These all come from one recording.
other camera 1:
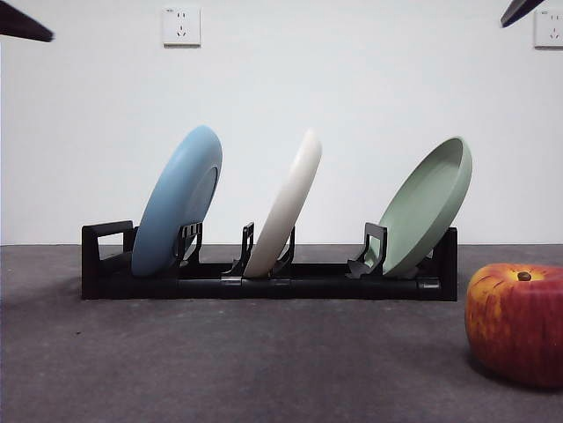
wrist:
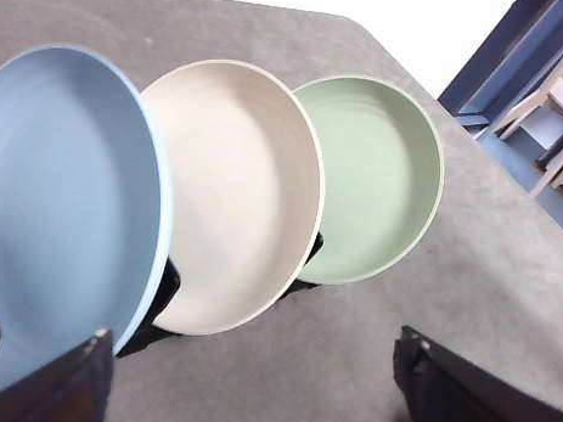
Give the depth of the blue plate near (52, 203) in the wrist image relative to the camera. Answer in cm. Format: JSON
{"estimate_cm": 35.2}
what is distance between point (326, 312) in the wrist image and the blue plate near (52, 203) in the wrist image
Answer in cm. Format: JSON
{"estimate_cm": 28.0}
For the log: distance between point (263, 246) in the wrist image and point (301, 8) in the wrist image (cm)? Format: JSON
{"estimate_cm": 73.7}
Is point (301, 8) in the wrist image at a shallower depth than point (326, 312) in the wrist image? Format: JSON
{"estimate": false}
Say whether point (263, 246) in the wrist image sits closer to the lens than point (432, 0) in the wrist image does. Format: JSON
{"estimate": true}
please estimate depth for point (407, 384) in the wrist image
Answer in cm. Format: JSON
{"estimate_cm": 12.5}
